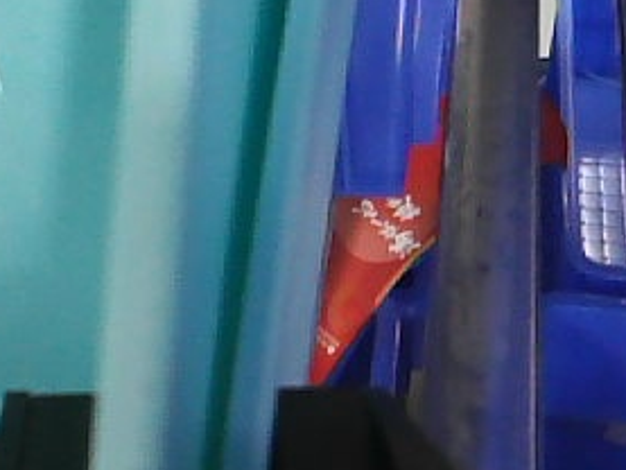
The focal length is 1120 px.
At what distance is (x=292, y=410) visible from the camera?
106 millimetres

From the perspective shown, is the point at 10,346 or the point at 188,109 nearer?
the point at 188,109

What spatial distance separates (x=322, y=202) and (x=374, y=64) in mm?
246

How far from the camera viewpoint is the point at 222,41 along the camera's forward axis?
107mm

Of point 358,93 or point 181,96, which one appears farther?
point 358,93

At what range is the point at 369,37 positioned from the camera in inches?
14.85

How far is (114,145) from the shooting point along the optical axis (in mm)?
210

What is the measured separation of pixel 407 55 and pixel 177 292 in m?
0.303

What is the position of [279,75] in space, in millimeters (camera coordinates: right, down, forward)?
(-4, -17, 118)

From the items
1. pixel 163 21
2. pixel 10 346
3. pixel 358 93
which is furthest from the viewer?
pixel 358 93

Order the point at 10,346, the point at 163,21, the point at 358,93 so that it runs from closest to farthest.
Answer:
the point at 163,21
the point at 10,346
the point at 358,93

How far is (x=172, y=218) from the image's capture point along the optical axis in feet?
0.326

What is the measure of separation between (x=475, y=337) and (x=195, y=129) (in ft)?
0.996

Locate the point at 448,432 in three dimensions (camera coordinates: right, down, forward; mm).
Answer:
(43, 64, 373)

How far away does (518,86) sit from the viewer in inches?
18.15

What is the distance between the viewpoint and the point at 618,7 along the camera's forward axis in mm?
589

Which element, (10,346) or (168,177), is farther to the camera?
(10,346)

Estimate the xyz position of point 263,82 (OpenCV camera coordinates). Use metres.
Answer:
(-0.005, -0.016, 0.118)

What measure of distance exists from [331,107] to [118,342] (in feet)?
0.184

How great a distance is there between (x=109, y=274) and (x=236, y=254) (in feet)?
0.323

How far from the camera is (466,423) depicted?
0.375 metres

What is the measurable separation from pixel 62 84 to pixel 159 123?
113 mm

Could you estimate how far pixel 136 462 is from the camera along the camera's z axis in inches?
3.50
